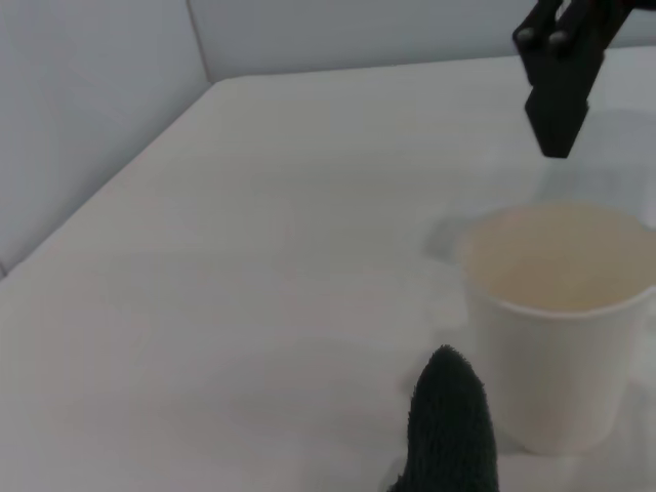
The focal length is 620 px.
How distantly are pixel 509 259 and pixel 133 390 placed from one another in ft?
0.645

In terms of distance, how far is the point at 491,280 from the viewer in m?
0.250

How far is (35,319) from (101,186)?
186 mm

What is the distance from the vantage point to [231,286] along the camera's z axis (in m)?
0.384

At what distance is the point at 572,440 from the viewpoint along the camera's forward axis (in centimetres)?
25.2

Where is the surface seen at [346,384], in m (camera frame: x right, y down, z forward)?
(0.012, 0.066, 0.303)

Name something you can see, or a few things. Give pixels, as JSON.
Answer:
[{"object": "white paper cup", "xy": [560, 308]}]

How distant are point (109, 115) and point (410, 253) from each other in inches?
12.45

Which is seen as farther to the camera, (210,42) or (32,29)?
(210,42)

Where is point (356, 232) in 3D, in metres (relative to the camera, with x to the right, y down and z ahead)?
(0.023, -0.011, 0.416)

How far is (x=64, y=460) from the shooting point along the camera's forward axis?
0.289 m

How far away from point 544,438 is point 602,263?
73 mm

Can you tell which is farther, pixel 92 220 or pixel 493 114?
pixel 493 114

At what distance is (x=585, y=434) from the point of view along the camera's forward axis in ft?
0.822

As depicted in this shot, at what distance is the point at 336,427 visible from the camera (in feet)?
0.926

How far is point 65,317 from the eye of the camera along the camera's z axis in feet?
1.255

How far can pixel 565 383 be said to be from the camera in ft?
0.738

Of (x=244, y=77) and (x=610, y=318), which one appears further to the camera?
(x=244, y=77)
